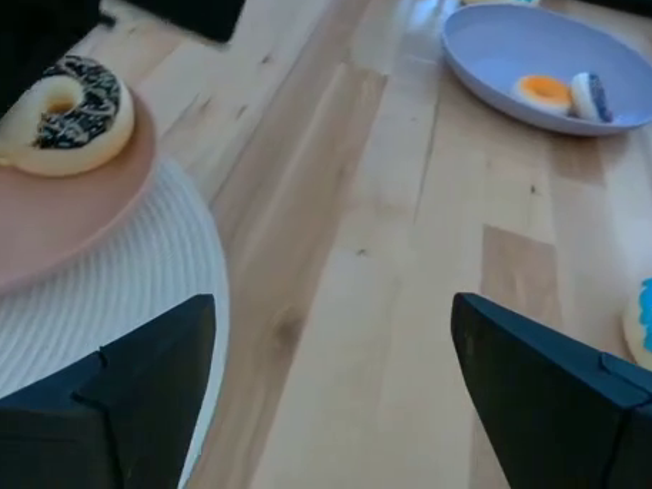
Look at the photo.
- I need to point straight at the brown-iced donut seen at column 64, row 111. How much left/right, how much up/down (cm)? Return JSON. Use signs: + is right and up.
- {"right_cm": -14.0, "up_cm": 3.4}
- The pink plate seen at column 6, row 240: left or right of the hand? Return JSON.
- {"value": "left"}
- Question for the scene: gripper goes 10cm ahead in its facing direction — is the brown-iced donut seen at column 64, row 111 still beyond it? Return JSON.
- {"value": true}
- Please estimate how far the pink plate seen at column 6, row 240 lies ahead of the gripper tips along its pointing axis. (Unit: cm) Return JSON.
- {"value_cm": 12.1}
